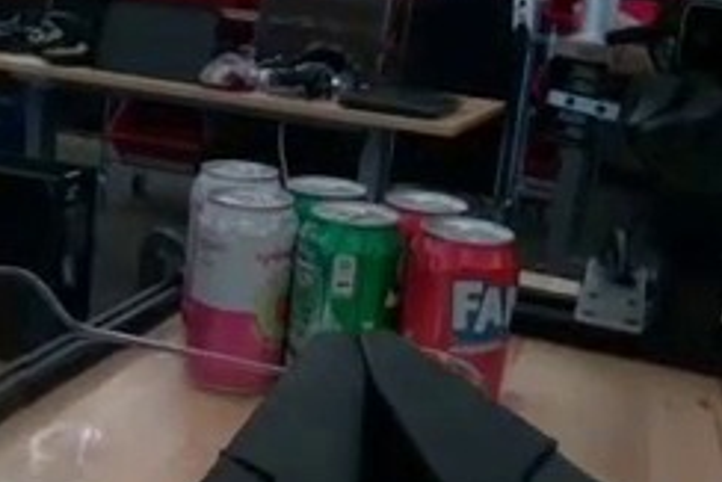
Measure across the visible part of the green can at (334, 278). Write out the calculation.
Actual size ≈ 5.7 cm
Edges: (293, 274), (390, 284)
Size in pixels = √((390 − 293)² + (284 − 274)²) = 98 px
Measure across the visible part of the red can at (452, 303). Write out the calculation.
Actual size ≈ 6.1 cm
Edges: (404, 296), (513, 312)
Size in pixels = √((513 − 404)² + (312 − 296)²) = 110 px
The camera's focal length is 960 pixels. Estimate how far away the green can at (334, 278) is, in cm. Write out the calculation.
Depth = focal length × actual size ÷ size in pixels = 960 × 5.7 ÷ 98 = 55.8 cm
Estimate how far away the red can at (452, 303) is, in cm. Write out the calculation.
Depth = focal length × actual size ÷ size in pixels = 960 × 6.1 ÷ 110 = 53.2 cm
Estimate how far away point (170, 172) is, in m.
3.442
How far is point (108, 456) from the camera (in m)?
0.511
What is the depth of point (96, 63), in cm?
288.9
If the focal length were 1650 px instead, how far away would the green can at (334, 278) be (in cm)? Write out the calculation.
Depth = focal length × actual size ÷ size in pixels = 1650 × 5.7 ÷ 98 = 96.0 cm
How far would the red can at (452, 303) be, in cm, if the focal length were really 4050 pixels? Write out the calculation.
Depth = focal length × actual size ÷ size in pixels = 4050 × 6.1 ÷ 110 = 224.6 cm
